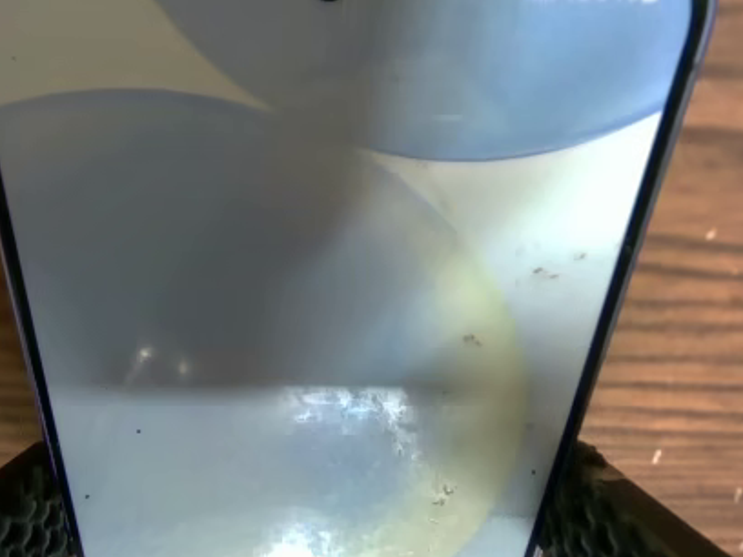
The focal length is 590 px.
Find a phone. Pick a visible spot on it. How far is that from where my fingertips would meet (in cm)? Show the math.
Where the fingertips would meet: at (278, 477), depth ≈ 9.5 cm
Phone: at (328, 137), depth ≈ 6.3 cm
Forward = object depth − fingertip depth = 6.3 − 9.5 = -3.2 cm
Right of the fingertips ≈ 0.6 cm
Down from the fingertips ≈ -4.8 cm
Total distance = √(forward² + right² + down²) = √((-3.2)² + 0.6² + (-4.8)²) = 5.8 cm
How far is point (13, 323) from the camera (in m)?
0.089
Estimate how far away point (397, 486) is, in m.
0.085
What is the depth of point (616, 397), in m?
0.097
